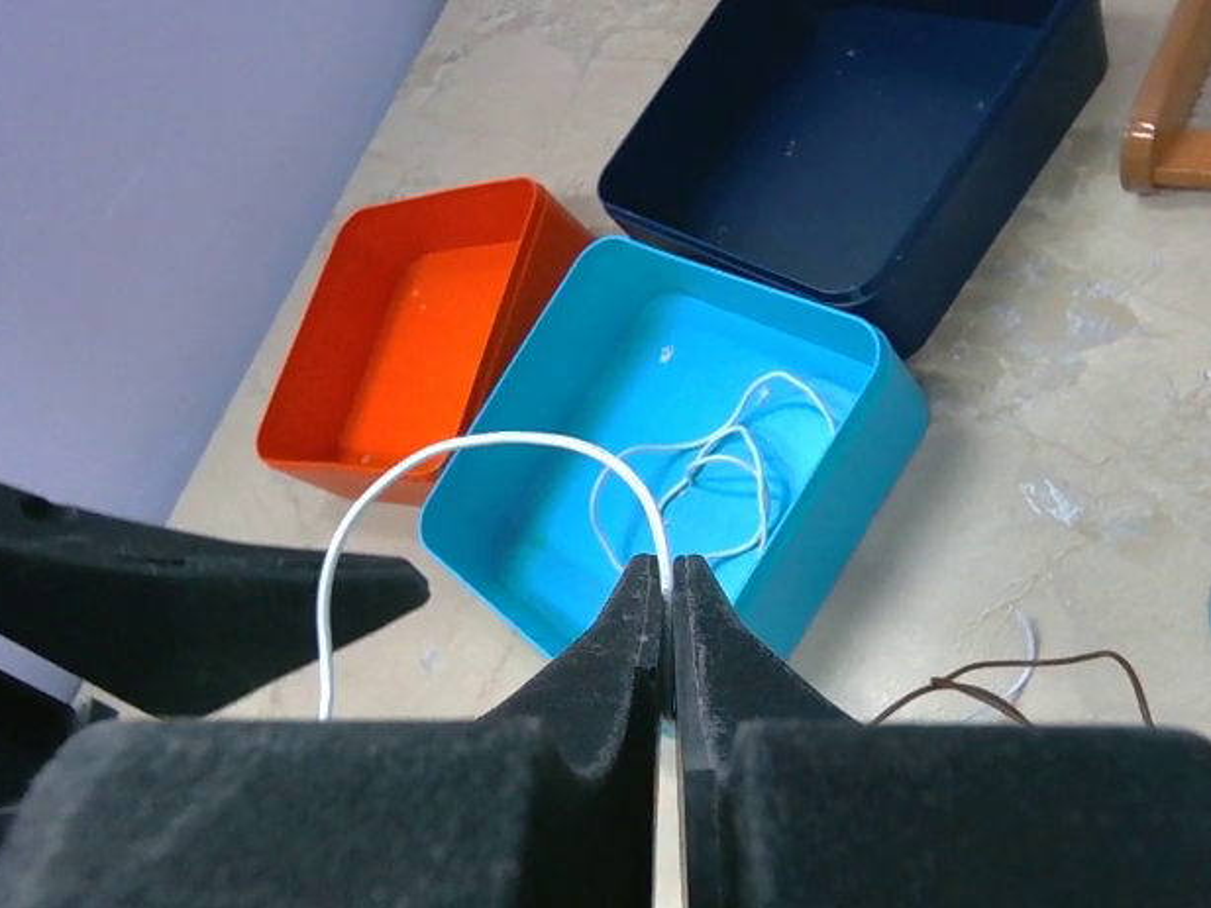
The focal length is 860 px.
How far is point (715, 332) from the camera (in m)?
0.441
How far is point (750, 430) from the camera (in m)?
0.409
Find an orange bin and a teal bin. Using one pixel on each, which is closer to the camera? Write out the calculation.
Orange bin: pixel (450, 259), depth ≈ 58.7 cm
Teal bin: pixel (658, 334), depth ≈ 46.1 cm
Depths: 46.1 < 58.7
Answer: teal bin
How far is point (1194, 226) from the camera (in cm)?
33.6
